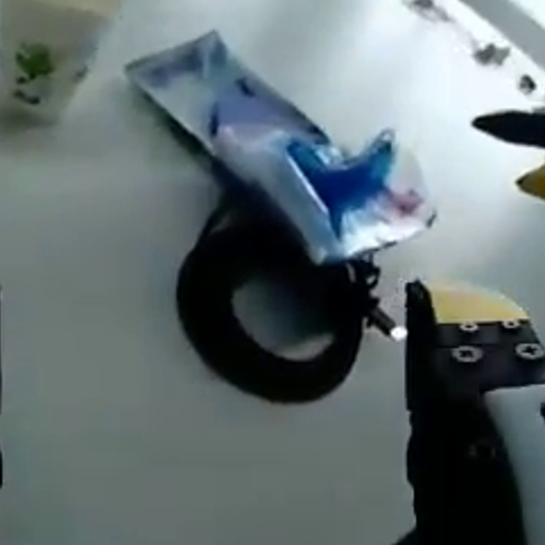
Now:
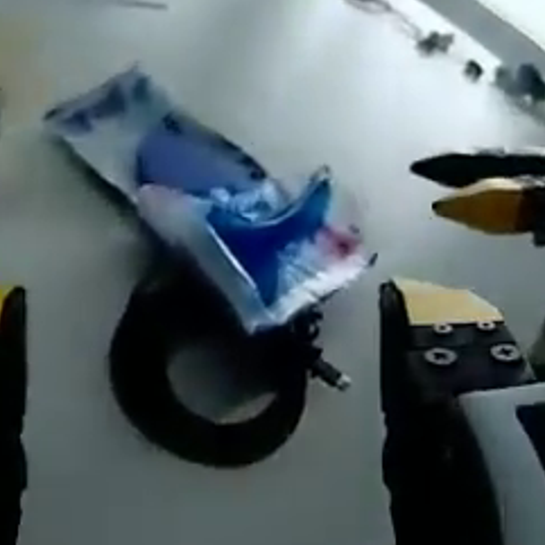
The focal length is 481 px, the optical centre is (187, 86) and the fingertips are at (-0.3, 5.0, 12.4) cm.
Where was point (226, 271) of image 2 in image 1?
[301, 200]
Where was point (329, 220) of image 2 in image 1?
[389, 183]
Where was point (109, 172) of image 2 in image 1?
[186, 121]
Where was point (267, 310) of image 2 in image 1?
[336, 242]
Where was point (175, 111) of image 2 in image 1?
[249, 77]
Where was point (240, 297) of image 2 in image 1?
[312, 226]
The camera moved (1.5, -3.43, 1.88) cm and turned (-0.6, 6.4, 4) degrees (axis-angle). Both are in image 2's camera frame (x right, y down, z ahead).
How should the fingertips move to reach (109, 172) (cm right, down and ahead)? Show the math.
Match in image 1: (186, 121)
Lens distortion: small
Without the rotation = (186, 121) rotated by (0.6, -6.4, -4) degrees = (134, 118)
Parallax in y = 118 - 172 = -54 px
Pixels from centre = 118 - 86 = 32 px
Depth = (focal length × move down - pixels from centre × move ahead) / parallax = (481 × (-3.43) - 32 × 1.88) / (-54) = (-1649.83 - 60.16) / (-54) = -1709.99 / (-54) = 31.7 cm
Right of the camera = (x - centre x) × depth / focal length = (109 - 187) × 31.7 / 481 = -5.1 cm
Down from the camera = (y - centre y) × depth / focal length = (172 - 86) × 31.7 / 481 = 5.7 cm
From the fingertips = (right, down, depth) - fingertips = (-5.1, 5.7, 31.7) - (-0.3, 5.0, 12.4) = (-4.8, 0.7, 19.3) cm
Would the fingertips close on that exact spot? no
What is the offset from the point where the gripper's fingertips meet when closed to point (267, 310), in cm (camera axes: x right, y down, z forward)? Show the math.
Match in image 1: (336, 242)
Lens distortion: too large to triangulate
Depth by eye ≈ 20.2 cm
Right of the camera ≈ 3.7 cm
Down from the camera ≈ 10.3 cm
From the fingertips = (right, down, depth) - fingertips = (3.7, 10.3, 20.2) - (-0.3, 5.0, 12.4) = (4.0, 5.3, 7.8) cm
Would the fingertips close on that exact spot? no
